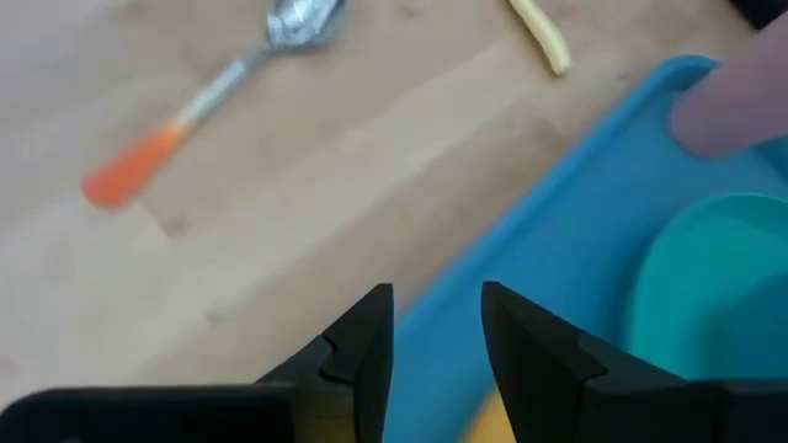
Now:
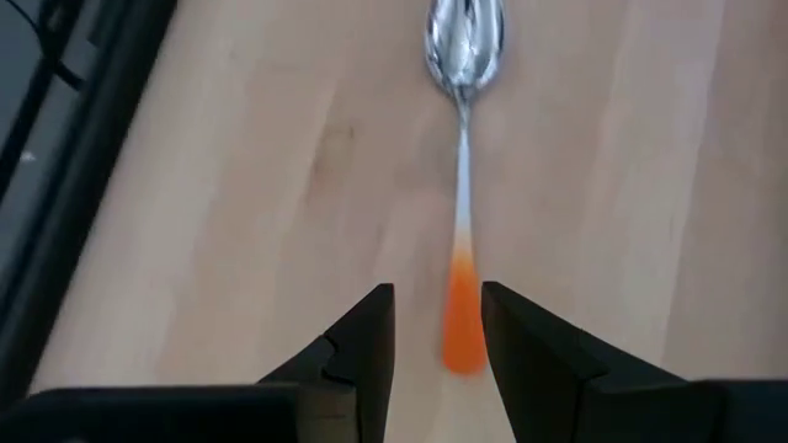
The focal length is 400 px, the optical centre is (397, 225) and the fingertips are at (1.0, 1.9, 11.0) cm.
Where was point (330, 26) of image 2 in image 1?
out of view
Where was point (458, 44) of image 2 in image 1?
[291, 2]
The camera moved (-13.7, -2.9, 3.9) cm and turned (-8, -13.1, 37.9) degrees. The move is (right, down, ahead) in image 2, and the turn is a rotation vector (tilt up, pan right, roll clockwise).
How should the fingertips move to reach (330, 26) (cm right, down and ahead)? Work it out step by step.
Same point in image 1: out of view, so can't triangulate
Depth by eye ≈ 23.2 cm
Right of the camera = (x − centre x) × depth / focal length = (330 − 397) × 23.2 / 400 = -3.9 cm
Down from the camera = (y − centre y) × depth / focal length = (26 − 225) × 23.2 / 400 = -11.5 cm
Offset = (right, down, depth) − fingertips = (-3.9, -11.5, 23.2) − (1.0, 1.9, 11.0) = (-4.9, -13.4, 12.2) cm
Between the fingers? no
